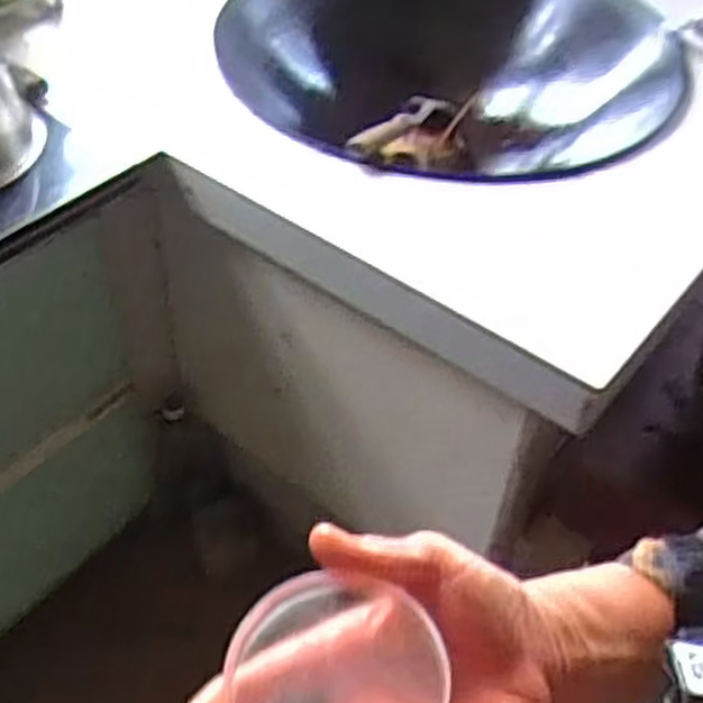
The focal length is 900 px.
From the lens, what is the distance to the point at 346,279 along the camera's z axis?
0.94m

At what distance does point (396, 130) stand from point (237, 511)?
26.26 inches

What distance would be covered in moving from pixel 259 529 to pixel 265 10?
0.79 m

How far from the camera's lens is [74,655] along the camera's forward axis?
133.1 cm

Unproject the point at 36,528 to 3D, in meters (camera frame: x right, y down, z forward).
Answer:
(-0.450, 0.253, 1.285)

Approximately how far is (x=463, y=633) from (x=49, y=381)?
86.6 cm

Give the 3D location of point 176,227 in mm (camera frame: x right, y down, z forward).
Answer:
(-201, -143, 1040)

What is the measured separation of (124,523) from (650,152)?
918 millimetres

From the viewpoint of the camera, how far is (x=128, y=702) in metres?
1.31

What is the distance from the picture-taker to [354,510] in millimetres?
1222

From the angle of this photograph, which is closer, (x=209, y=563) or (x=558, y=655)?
(x=558, y=655)

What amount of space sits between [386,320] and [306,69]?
508 millimetres

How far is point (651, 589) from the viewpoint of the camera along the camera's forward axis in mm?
408

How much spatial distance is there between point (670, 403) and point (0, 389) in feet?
2.65

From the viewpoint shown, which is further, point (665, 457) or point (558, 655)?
point (665, 457)

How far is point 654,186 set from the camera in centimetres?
116.6

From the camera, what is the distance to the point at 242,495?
1.44 metres

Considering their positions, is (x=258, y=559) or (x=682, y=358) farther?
(x=258, y=559)

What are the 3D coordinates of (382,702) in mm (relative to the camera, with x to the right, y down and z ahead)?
(13, 145, 371)

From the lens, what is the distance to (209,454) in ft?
4.49

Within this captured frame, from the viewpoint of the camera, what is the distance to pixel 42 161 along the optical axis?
1.03m

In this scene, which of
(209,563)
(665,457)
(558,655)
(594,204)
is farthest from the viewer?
(209,563)

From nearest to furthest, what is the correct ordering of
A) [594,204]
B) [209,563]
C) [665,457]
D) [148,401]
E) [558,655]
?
[558,655]
[665,457]
[594,204]
[148,401]
[209,563]
